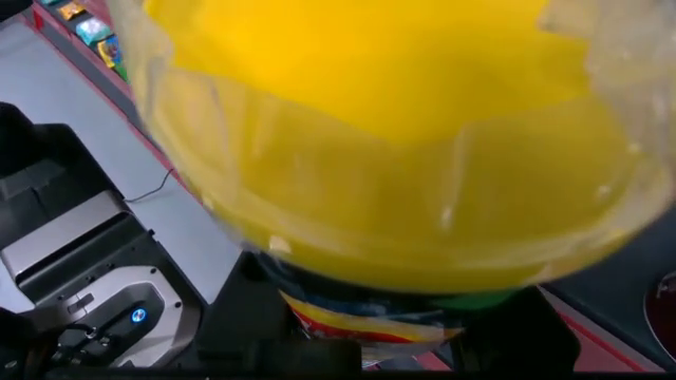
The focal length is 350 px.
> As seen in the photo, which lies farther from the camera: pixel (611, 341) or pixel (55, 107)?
Pixel (55, 107)
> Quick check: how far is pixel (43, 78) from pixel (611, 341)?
Approx. 217.9 centimetres
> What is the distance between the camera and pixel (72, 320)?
Approx. 37.7 centimetres
